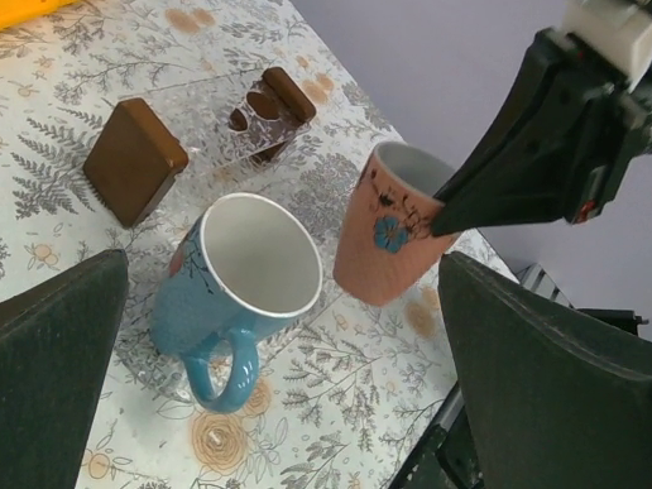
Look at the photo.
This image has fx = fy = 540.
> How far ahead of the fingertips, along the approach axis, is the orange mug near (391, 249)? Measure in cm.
The orange mug near (391, 249) is 12.6 cm ahead.
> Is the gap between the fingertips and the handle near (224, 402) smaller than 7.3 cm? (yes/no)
No
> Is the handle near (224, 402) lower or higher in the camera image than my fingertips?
In the camera image, the handle near (224, 402) appears lower than the fingertips.
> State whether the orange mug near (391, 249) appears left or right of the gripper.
Right!
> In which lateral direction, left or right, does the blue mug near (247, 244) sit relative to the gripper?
My answer: left.
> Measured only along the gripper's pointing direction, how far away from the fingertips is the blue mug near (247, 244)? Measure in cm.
Close to 12.0 cm.
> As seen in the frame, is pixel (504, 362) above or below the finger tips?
In the frame, pixel (504, 362) is below the finger tips.
